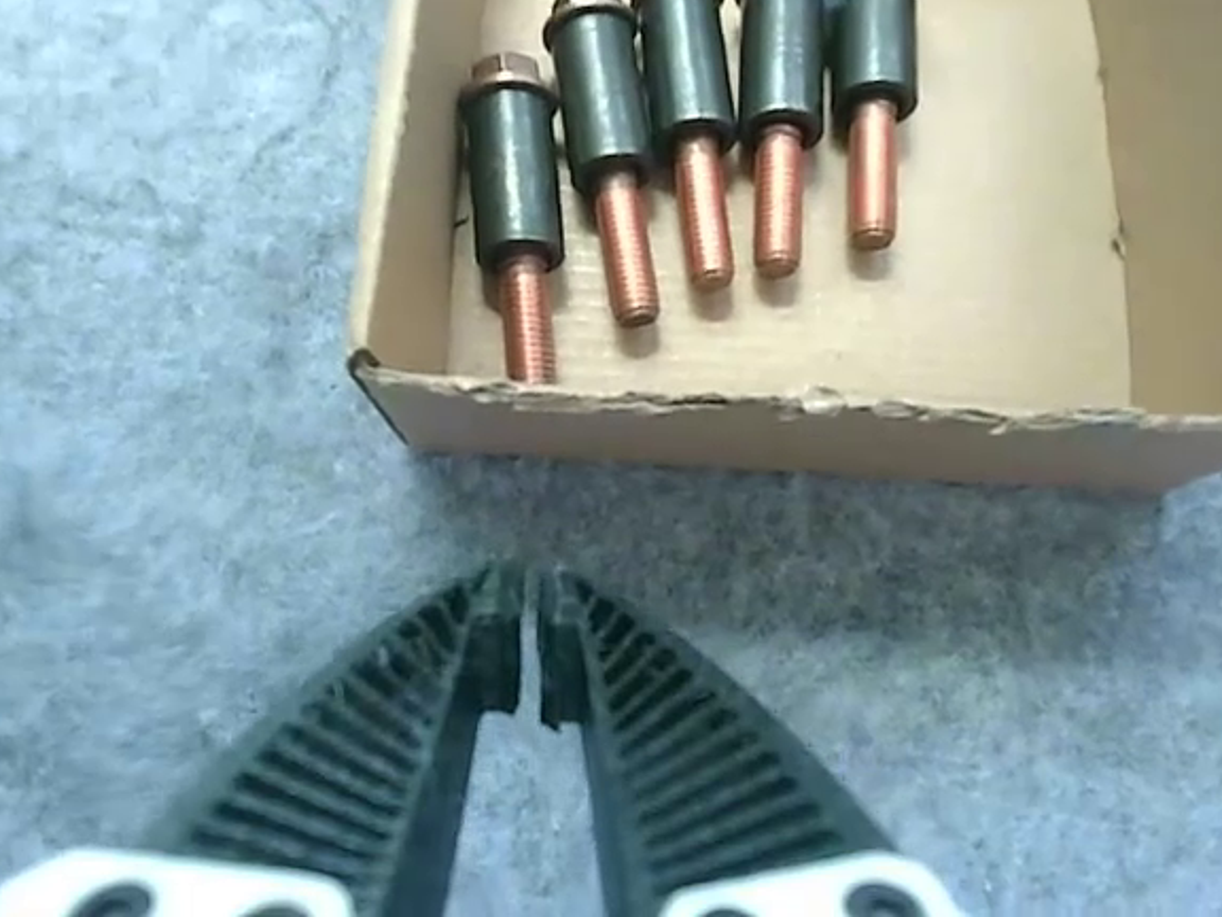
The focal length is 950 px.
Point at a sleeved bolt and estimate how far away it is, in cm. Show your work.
Pixel: (508, 105)
Endpoints: (473, 220), (560, 215)
Apparent size = √((560 − 473)² + (220 − 215)²) = 87 px
True size ≈ 1.7 cm
Distance from the camera = focal length × true size ÷ apparent size = 950 × 1.7 ÷ 87 = 18.6 cm
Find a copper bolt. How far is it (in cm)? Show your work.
Pixel: (875, 115)
Endpoints: (873, 100), (873, 249)
Apparent size = 249 − 100 = 149 px
True size ≈ 3.2 cm
Distance from the camera = focal length × true size ÷ apparent size = 950 × 3.2 ÷ 149 = 20.4 cm
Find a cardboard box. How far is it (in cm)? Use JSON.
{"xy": [1049, 332], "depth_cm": 19.6}
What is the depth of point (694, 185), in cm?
19.5
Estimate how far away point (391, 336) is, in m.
0.154
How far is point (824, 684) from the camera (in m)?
0.176
